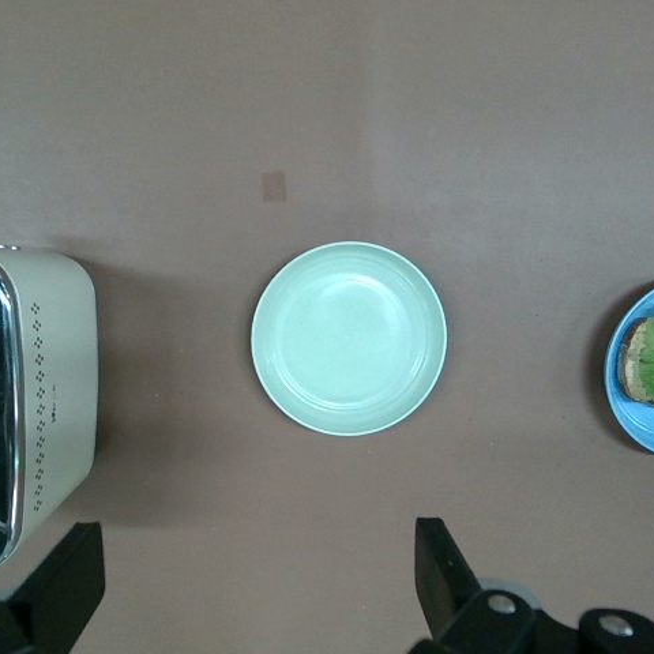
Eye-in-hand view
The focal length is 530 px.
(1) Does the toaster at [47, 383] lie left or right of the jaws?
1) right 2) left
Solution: 2) left
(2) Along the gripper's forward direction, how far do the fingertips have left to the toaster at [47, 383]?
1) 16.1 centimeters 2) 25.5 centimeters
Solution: 2) 25.5 centimeters
